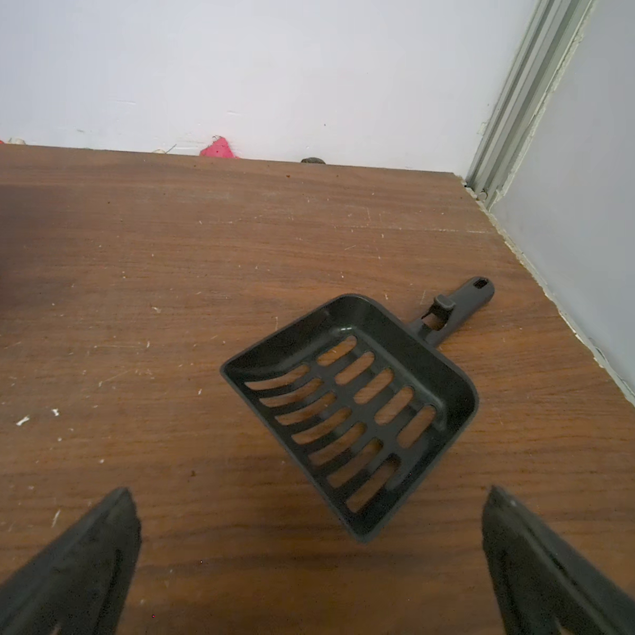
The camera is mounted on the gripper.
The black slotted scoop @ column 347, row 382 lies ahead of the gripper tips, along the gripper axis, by 11 cm.
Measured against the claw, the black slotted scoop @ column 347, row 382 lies right.
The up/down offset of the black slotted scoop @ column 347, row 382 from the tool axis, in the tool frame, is 5 cm down.
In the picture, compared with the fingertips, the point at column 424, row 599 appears lower.
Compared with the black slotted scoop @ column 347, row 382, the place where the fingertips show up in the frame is lower.
